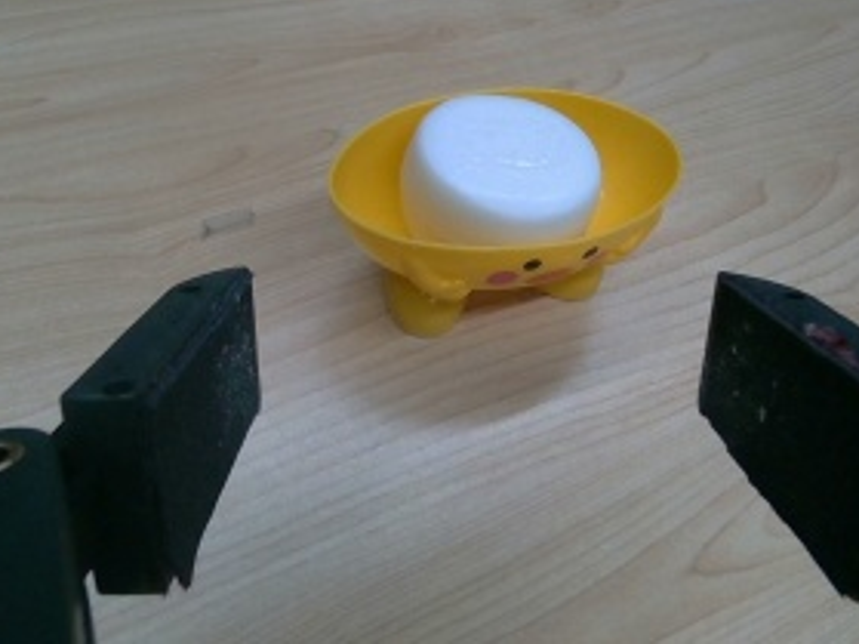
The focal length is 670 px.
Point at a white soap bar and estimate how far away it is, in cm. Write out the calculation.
Pixel: (503, 164)
Edge pixels: (404, 171), (598, 171)
Span in the image = 598 - 404 = 194 px
Physical span ≈ 6.2 cm
Depth = focal length * physical span / span in the image = 670 * 6.2 / 194 = 21.4 cm
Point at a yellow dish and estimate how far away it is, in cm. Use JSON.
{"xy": [435, 272], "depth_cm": 20.8}
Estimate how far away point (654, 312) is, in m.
0.264
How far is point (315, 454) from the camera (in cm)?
21.2
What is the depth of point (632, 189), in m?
0.245
